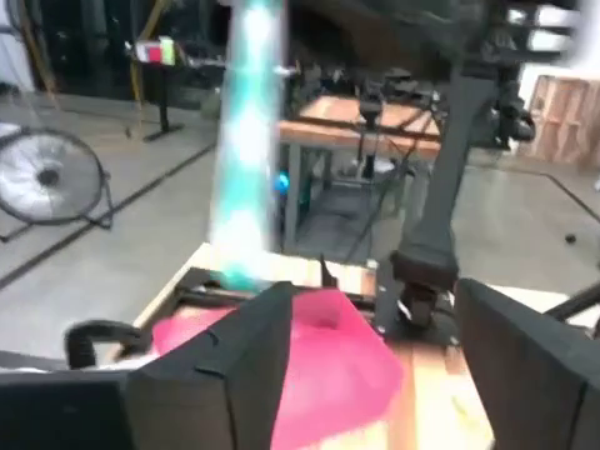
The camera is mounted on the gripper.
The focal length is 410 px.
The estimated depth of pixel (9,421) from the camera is 4cm.
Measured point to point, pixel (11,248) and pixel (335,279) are 235cm apart.
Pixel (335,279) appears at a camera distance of 72cm.
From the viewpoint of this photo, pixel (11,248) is 239cm away.
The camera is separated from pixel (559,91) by 413cm.
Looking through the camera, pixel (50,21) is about 460cm away.
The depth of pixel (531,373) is 7cm.
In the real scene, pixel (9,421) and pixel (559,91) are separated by 520cm, point to point.
